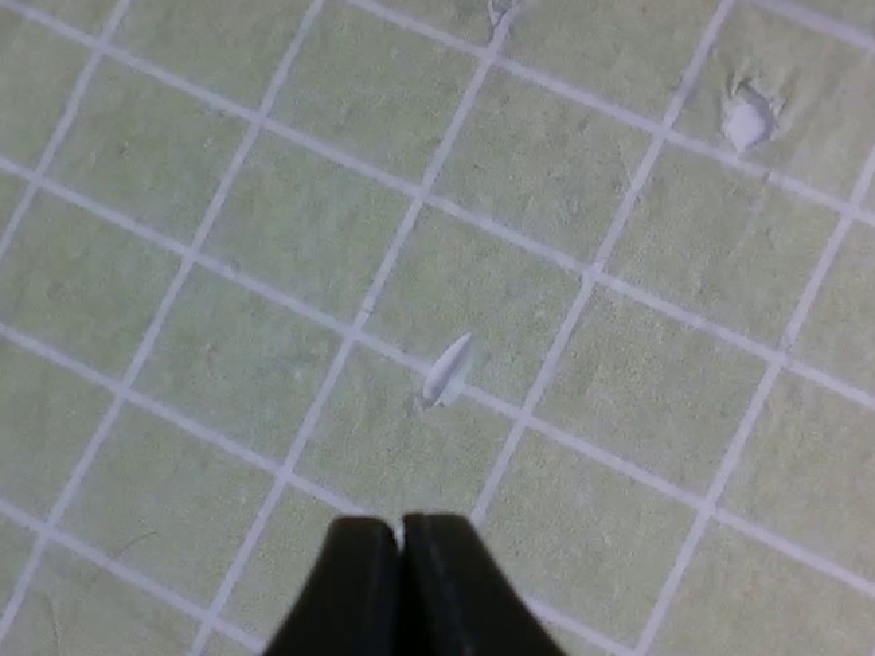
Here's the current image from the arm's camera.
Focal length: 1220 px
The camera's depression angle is 84 degrees.
